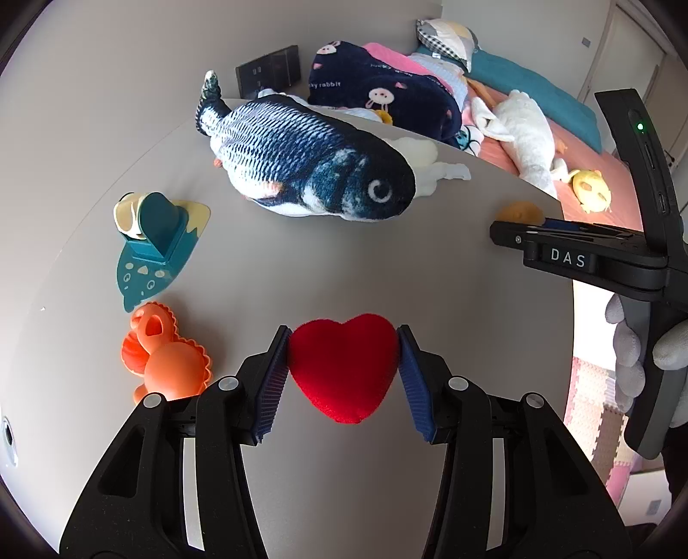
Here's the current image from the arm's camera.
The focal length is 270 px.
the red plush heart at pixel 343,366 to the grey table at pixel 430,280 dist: 9.8 centimeters
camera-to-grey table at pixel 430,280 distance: 17.1 centimeters
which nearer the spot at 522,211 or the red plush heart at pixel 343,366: The red plush heart at pixel 343,366
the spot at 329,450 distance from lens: 11.7 centimeters
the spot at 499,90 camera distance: 111.8 centimeters
